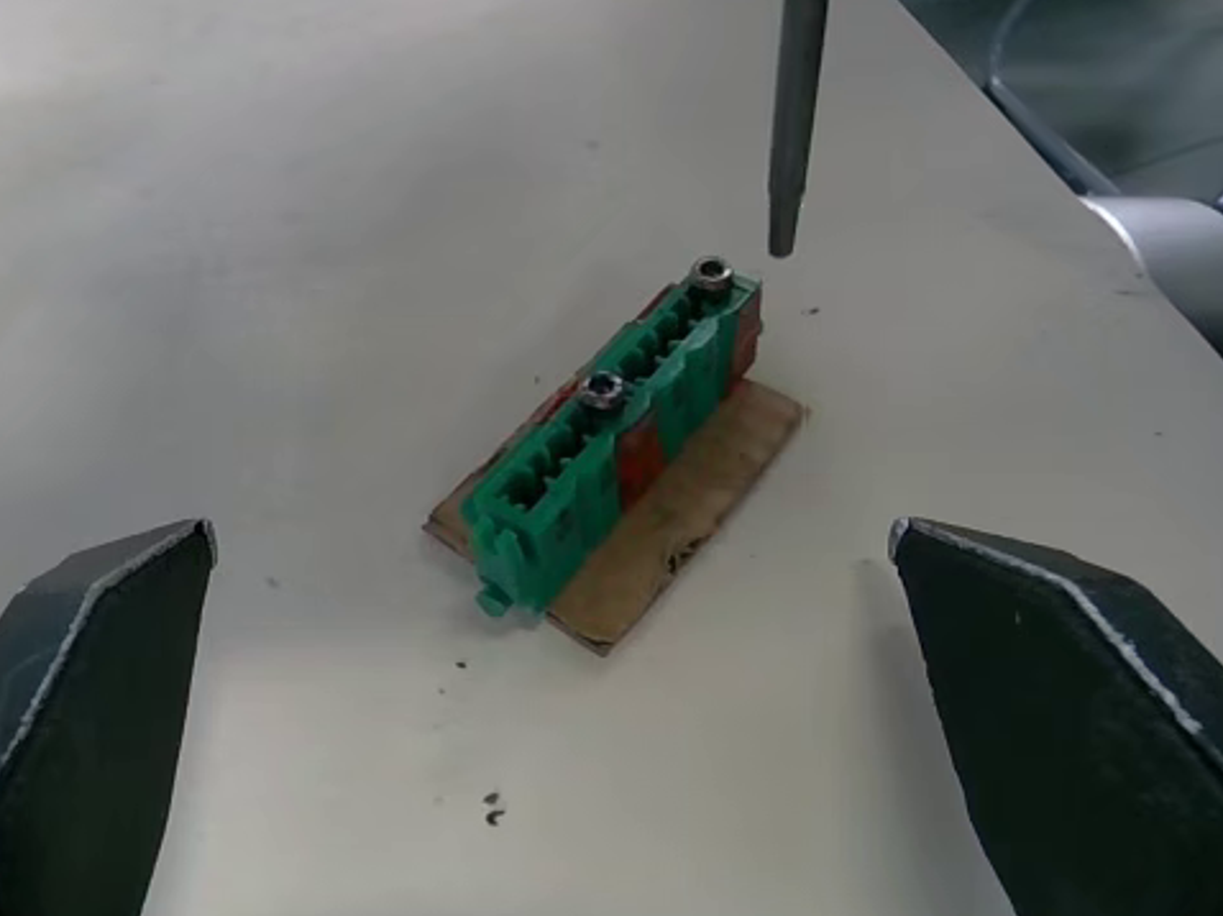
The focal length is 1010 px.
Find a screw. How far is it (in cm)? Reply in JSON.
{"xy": [599, 392], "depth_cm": 10.7}
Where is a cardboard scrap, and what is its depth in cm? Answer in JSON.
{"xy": [753, 423], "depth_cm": 12.5}
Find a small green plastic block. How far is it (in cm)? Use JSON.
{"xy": [548, 500], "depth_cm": 10.3}
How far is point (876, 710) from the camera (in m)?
0.102
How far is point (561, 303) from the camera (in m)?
0.145
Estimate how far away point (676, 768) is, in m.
0.102
